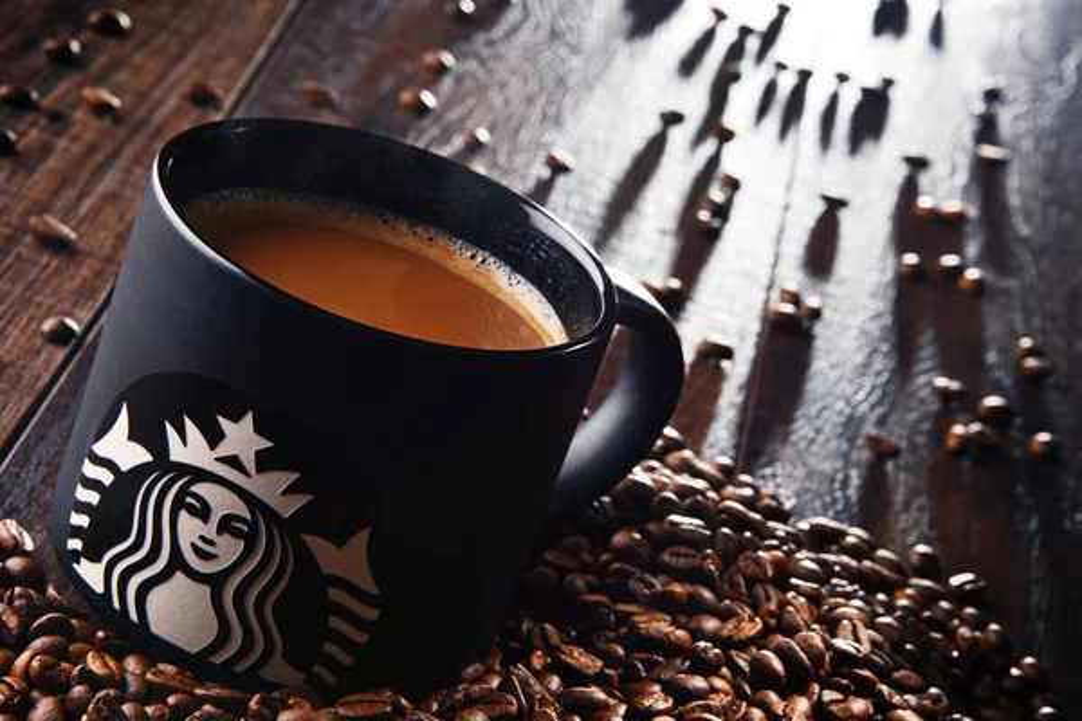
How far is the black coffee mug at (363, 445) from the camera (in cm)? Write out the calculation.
Edge pixels: (126, 246), (674, 414)
Physical span ≈ 10.6 cm
Span in pixels = √((674 - 126)² + (414 - 246)²) = 573 px
Focal length ≈ 2530 px
Depth = focal length · physical span / span in pixels = 2530 · 10.6 / 573 = 46.8 cm
